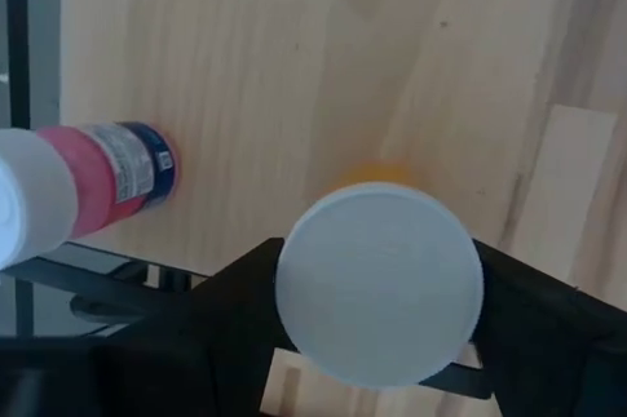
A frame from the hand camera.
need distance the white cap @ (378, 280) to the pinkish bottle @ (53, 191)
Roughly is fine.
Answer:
9 cm
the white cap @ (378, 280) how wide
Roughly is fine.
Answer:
Roughly 4 cm.
